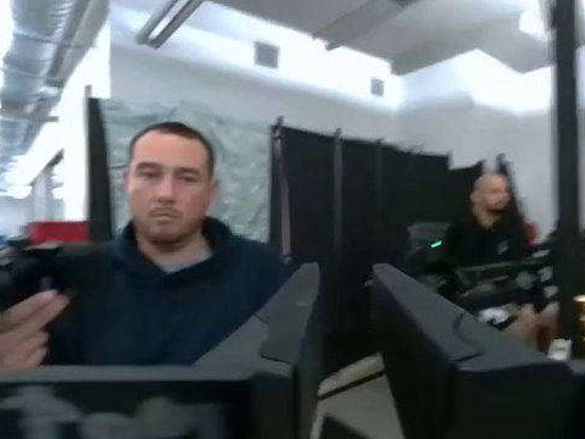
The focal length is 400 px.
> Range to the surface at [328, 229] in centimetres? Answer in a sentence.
I'd say 272 cm.
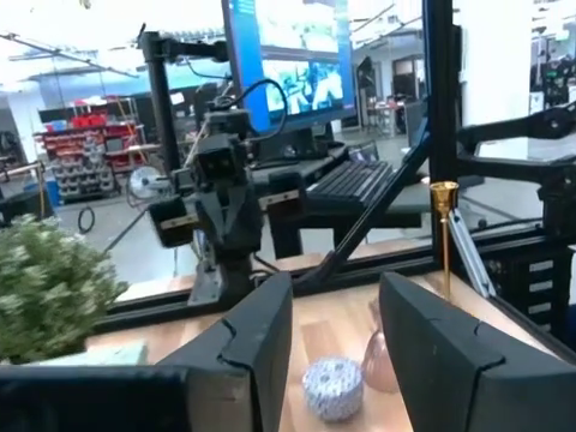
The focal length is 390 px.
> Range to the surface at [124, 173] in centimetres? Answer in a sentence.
I'd say 463 cm.
